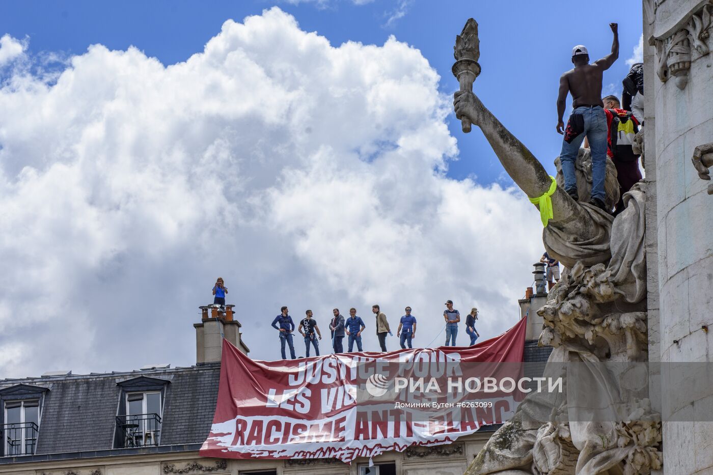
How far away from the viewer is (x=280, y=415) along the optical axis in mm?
46812

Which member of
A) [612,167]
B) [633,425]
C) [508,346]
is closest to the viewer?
[633,425]

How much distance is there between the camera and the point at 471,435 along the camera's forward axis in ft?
150

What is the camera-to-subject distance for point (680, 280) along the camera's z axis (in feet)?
41.8

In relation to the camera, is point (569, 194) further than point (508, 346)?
No

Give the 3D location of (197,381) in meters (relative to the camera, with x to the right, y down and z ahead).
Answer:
(-5.16, 4.67, 49.66)

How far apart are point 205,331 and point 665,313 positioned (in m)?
40.3

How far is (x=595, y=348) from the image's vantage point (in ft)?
47.5

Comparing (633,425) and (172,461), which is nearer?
(633,425)

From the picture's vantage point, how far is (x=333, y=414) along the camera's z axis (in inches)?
1818

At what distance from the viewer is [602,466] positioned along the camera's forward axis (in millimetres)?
13578

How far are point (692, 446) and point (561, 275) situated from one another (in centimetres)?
319

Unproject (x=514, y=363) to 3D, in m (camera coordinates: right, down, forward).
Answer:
(4.78, 3.81, 46.09)

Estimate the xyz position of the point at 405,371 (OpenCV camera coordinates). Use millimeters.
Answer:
(1470, 4064, 46125)

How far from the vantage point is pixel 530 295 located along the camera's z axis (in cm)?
5047

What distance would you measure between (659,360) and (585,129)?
3192 millimetres

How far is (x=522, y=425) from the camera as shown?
15.4m

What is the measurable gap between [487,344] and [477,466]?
3016cm

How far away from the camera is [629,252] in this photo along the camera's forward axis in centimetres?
1410

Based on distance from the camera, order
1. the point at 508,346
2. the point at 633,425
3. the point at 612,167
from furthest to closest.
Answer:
the point at 508,346, the point at 612,167, the point at 633,425

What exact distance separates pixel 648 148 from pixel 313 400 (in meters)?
33.3

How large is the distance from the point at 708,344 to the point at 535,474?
3292 mm

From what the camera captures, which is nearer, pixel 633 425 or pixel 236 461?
pixel 633 425
